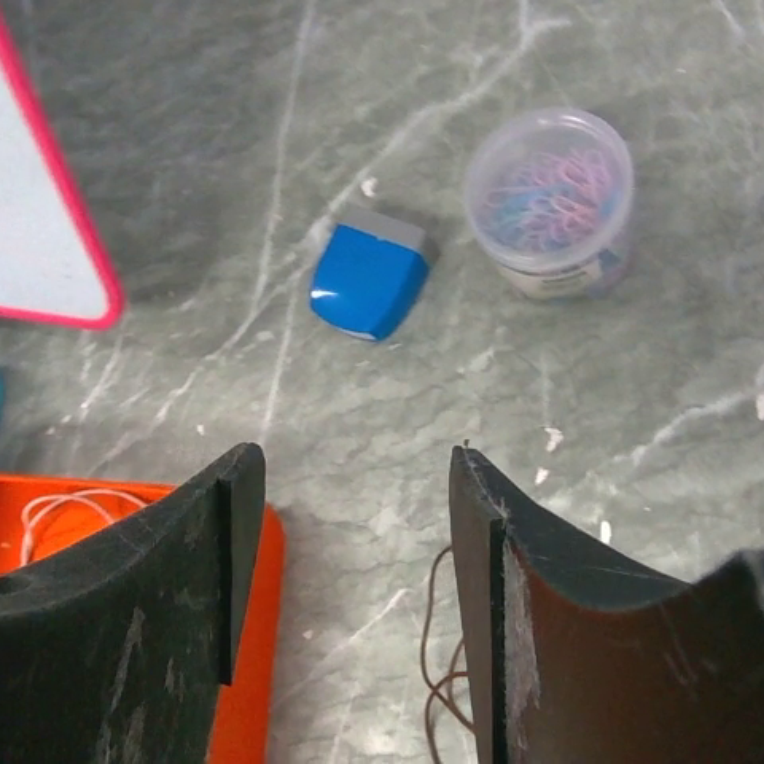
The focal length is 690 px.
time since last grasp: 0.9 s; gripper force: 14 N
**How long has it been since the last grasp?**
It has been 0.9 s since the last grasp.

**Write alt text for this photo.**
Two dark gripper jaws above a marbled grey surface with a small blue object, a clear tub and part of an orange tray.

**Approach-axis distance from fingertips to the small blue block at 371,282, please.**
Approx. 13.9 centimetres.

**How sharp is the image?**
Slightly soft and grainy

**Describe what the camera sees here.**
A dark gripper with two jaws is held over a grey marbled surface. On the surface are a small blue object with a grey end, a clear round tub of pink and blue loops, and a brown cord. A white board with a pink edge and an orange tray are partly in view on the left.

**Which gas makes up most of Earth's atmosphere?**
Nitrogen

